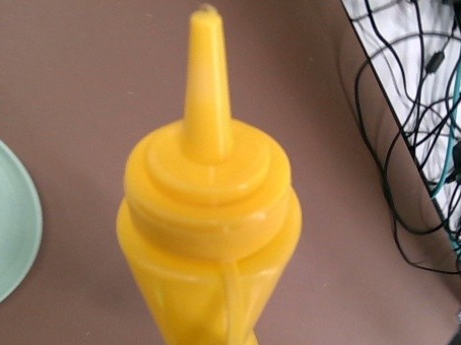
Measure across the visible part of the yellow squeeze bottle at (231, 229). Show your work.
Actual span ≈ 4.5 cm
Endpoints: (127, 259), (299, 211)
Span in pixels = √((299 - 127)² + (259 - 211)²) = 179 px
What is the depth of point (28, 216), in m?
0.35
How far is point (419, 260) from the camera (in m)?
0.71
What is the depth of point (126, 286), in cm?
43.7
